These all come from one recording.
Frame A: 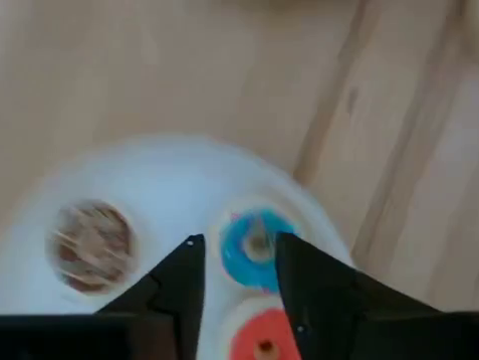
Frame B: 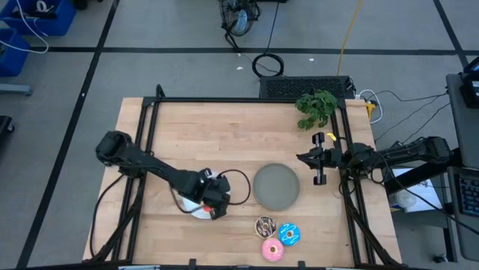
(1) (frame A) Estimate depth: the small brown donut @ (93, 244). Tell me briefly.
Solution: About 16.8 centimetres.
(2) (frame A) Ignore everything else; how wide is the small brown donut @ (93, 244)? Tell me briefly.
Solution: Probably around 4.3 centimetres.
